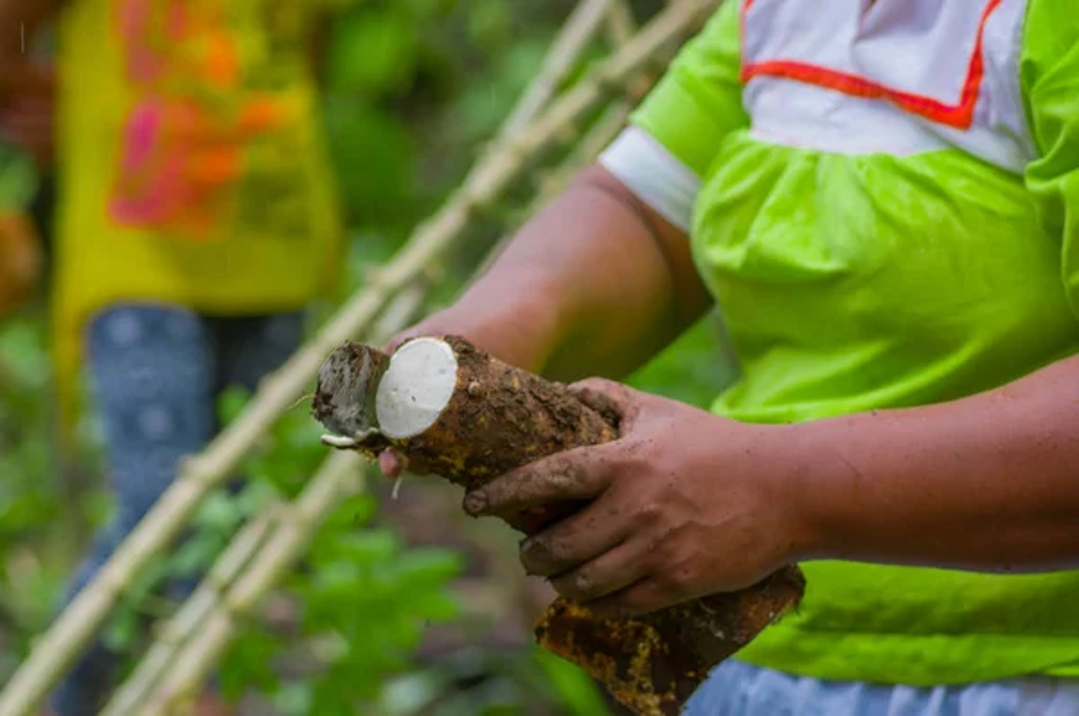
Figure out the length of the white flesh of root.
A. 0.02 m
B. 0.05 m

B

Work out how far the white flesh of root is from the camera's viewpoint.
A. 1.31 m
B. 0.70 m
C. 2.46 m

A

